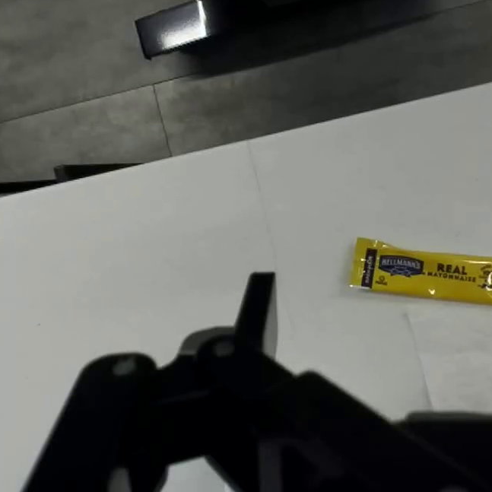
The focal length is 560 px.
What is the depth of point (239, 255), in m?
0.330
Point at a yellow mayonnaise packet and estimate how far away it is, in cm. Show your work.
Location: (480, 280)
Edge pixels: (446, 298), (452, 254)
Span in the image = √((452 − 446)² + (298 − 254)²) = 44 px
Physical span ≈ 2.5 cm
Distance from the camera = focal length × physical span / span in the image = 560 × 2.5 / 44 = 31.8 cm
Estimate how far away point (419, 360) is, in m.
0.327
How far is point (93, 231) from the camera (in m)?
0.338
